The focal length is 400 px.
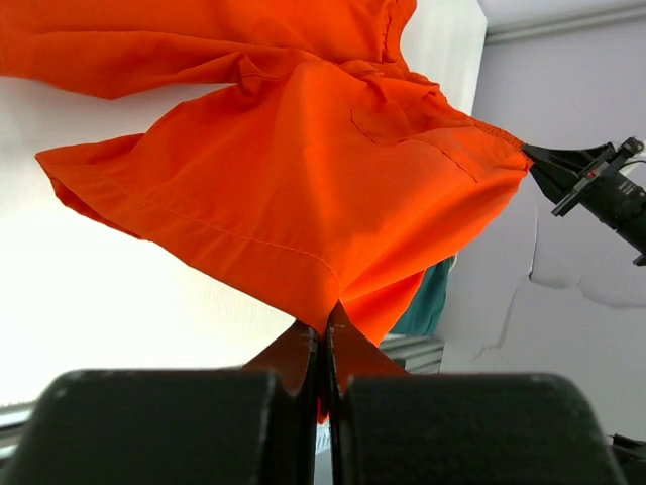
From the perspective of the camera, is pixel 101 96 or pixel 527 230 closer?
pixel 101 96

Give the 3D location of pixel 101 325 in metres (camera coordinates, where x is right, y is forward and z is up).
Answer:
(-0.186, 0.324, -0.060)

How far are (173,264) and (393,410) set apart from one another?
364mm

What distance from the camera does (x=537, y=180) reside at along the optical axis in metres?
0.531

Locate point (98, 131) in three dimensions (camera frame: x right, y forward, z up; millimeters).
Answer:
(-175, 297, 92)

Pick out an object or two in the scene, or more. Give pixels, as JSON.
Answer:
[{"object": "orange shorts", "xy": [304, 172]}]

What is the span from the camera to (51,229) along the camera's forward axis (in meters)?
0.285

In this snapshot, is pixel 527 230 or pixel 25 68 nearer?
pixel 25 68

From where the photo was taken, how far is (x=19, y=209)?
26.9 cm

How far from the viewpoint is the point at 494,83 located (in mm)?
934

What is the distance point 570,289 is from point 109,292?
82.3 cm

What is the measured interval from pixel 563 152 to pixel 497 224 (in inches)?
15.67

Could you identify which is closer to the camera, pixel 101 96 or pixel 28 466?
pixel 28 466

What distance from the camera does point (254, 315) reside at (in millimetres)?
454

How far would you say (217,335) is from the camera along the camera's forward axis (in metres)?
0.419

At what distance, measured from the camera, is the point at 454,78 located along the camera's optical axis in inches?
31.05

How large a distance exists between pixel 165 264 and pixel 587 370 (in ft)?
2.619

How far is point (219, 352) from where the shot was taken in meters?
0.424
